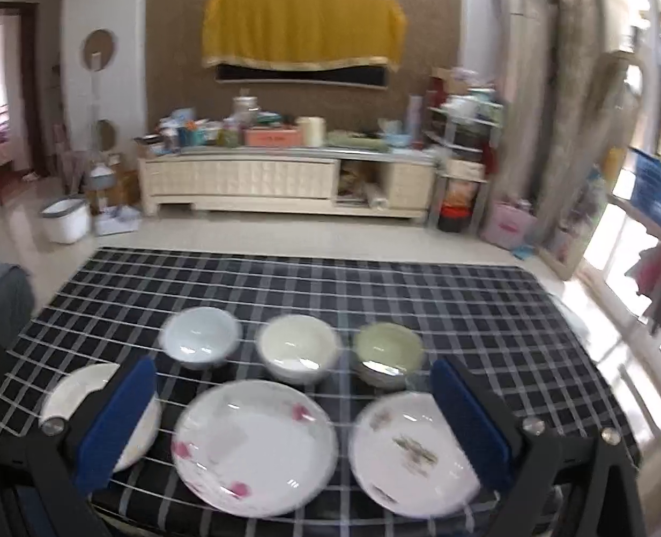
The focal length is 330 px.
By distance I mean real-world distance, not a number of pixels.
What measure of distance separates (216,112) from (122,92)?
714 mm

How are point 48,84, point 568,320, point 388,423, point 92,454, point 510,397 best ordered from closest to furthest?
point 92,454 → point 388,423 → point 510,397 → point 568,320 → point 48,84

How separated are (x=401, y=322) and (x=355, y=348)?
0.547ft

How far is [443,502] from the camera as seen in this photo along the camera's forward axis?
0.974 feet

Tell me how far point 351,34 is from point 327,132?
66.3 centimetres

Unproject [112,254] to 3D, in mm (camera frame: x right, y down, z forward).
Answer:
(-537, -33, 683)

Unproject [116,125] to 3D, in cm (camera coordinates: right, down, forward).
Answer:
(-146.2, -100.1, 176.6)

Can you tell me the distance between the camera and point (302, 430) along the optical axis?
387 millimetres

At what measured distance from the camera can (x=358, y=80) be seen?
1.757m

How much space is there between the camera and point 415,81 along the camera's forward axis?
1818 millimetres

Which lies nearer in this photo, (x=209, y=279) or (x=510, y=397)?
(x=510, y=397)

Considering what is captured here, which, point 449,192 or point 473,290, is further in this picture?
point 449,192

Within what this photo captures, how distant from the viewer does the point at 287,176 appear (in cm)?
178.3

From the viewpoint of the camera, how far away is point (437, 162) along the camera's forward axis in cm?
181.4

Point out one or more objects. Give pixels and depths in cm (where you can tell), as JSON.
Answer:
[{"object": "plain white plate", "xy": [142, 426]}, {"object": "green bowl", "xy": [388, 352], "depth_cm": 50.7}, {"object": "large pink-flowered plate", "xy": [257, 446], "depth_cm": 36.2}, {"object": "cream bowl", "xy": [298, 347], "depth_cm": 49.9}, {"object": "pale blue bowl", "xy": [200, 335], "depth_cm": 48.0}, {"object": "small leaf-patterned plate", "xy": [415, 454], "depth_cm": 36.9}]

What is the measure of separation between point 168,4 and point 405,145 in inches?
71.47

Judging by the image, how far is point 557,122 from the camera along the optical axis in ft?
5.112

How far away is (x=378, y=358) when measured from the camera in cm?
49.7
